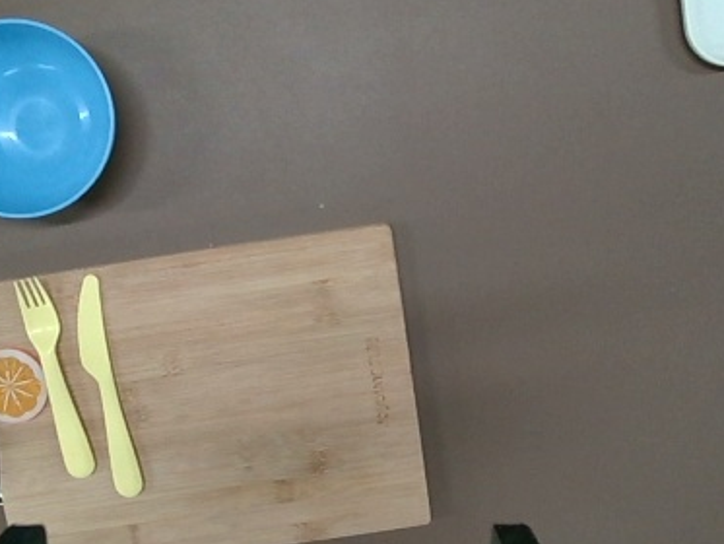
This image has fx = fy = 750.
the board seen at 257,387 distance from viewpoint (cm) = 57.0
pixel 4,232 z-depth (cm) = 55.7
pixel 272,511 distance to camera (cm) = 58.6
